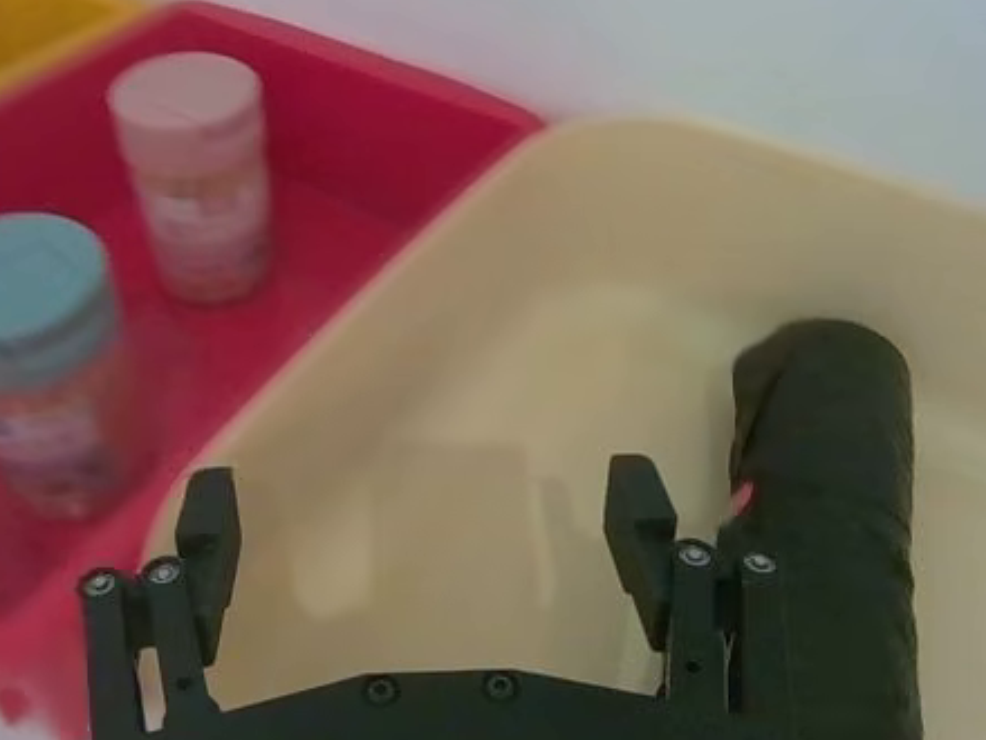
Based on the photo, the length of the pink-lidded jar at <187, 108> is estimated at 8.9 cm.
The breadth of the pink-lidded jar at <187, 108> is about 4.4 cm.
Of the pair the pink-lidded jar at <187, 108> and the teal-lidded jar at <12, 299>, the one farther out is the pink-lidded jar.
